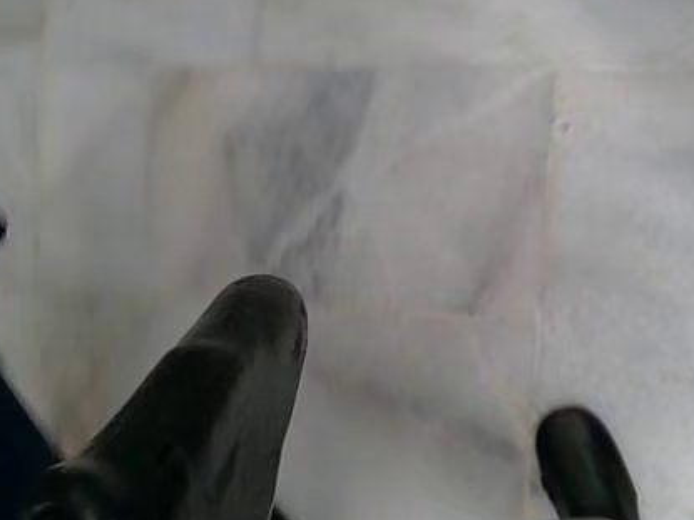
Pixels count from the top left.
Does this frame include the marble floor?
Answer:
Yep
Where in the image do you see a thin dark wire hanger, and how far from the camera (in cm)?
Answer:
I don't see a thin dark wire hanger.
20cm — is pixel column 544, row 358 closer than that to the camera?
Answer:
Nope
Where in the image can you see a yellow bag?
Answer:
The camera can't see the yellow bag from here.
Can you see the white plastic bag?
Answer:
Nope
